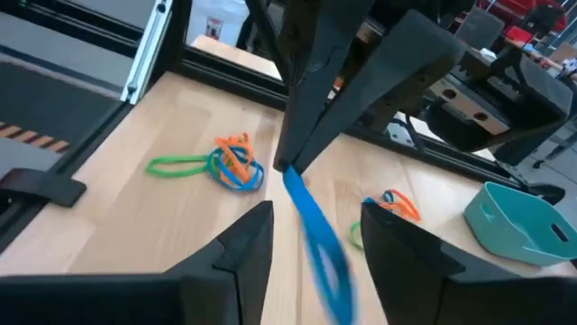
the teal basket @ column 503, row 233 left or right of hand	right
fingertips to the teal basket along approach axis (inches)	10
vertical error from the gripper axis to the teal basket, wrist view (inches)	down 7
